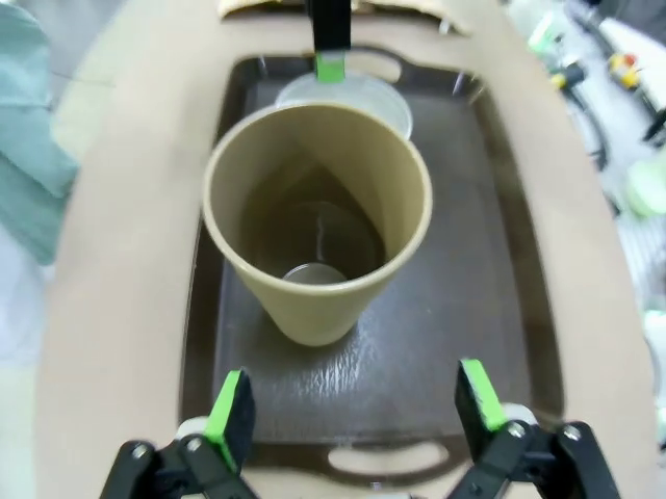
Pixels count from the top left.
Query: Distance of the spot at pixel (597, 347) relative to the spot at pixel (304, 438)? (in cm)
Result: 28.0
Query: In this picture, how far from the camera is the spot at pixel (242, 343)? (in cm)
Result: 26.9
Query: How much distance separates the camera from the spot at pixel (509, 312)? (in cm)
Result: 29.5
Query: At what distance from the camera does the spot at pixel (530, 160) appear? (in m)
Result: 0.375
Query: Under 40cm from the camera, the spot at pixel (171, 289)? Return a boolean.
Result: True
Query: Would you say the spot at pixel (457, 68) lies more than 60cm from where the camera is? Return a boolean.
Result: False
